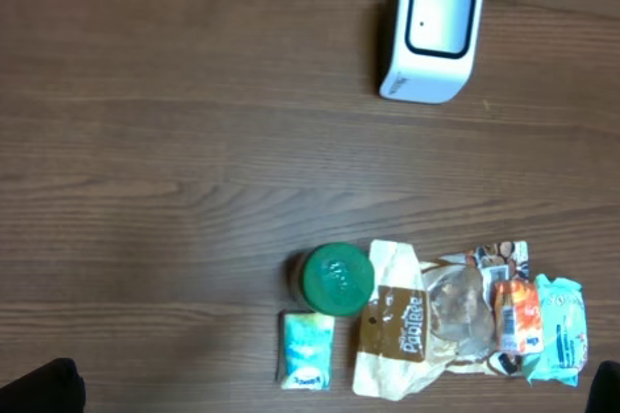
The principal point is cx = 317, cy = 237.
Question: From the gripper camera's point of view, where exactly is the ribbed green lid? Please answer with x, y, z in cm using the axes x right, y down, z forward.
Answer: (1.7, 4.1, 37.7)

Question: Tell me the coordinates of the white scanner in the camera's frame of reference, where the axes are x right, y down, z forward, in cm.
Answer: (12.2, -21.5, 43.4)

